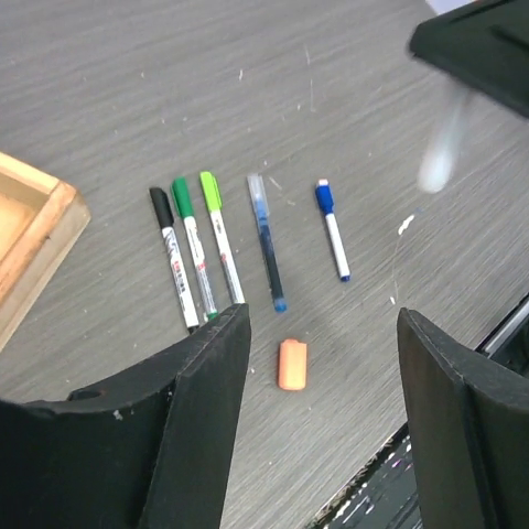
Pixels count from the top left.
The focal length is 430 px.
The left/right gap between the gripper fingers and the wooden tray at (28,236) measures 0.215m left.
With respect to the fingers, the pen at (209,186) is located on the left.
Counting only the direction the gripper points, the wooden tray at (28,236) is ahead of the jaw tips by 0.130m.
